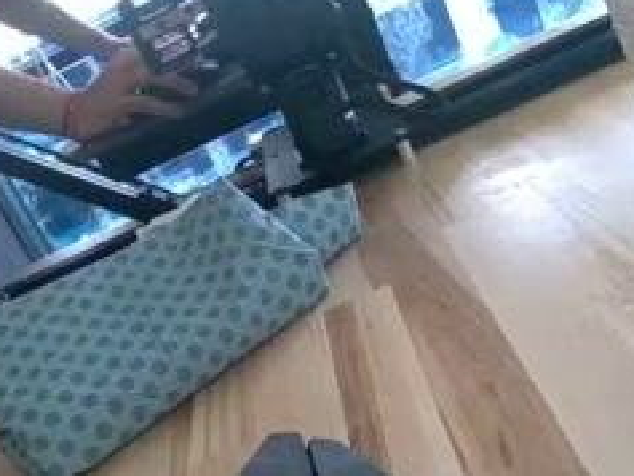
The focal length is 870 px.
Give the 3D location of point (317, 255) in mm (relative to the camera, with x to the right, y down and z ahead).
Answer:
(-1, 12, 555)

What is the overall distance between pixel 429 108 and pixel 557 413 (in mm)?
427

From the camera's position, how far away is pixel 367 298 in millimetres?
521

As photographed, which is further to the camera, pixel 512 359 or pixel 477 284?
pixel 477 284

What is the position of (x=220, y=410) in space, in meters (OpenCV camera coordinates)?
(-0.053, 0.095, 0.467)

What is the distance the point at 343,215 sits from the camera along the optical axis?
597 millimetres

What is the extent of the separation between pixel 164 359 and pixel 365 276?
134 millimetres

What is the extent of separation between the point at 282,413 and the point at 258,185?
0.334m

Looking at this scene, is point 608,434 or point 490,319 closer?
point 608,434

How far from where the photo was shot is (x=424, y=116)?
0.738m

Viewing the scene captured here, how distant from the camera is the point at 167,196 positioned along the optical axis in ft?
2.462

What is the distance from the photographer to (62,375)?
1.637ft

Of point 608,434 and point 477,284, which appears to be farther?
point 477,284

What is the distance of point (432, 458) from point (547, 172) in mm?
270

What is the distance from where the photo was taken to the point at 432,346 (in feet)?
1.457

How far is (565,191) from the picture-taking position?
21.41 inches

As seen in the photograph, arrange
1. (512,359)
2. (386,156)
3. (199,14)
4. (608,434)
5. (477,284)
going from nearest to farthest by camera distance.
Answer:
(608,434) → (512,359) → (477,284) → (199,14) → (386,156)

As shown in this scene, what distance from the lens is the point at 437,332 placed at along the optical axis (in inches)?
17.82

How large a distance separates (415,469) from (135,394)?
19.7 cm

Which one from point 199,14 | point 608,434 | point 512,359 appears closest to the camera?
point 608,434

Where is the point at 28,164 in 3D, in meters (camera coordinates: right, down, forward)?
(-0.248, -0.063, 0.732)

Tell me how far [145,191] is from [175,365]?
10.82 inches

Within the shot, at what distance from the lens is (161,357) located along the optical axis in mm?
510
